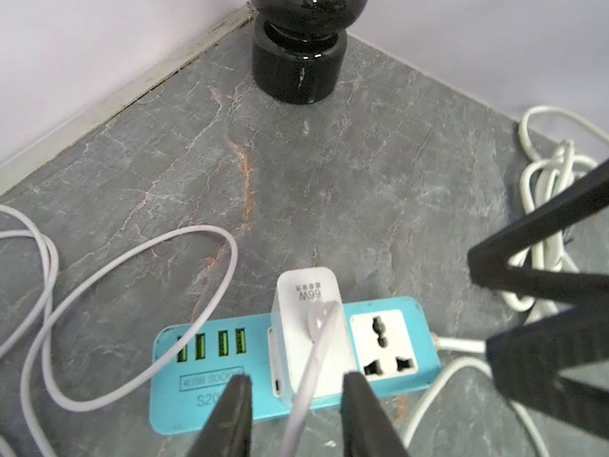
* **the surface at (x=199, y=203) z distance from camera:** 26.3cm
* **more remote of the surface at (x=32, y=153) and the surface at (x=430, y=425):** the surface at (x=32, y=153)
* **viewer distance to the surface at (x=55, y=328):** 20.7cm
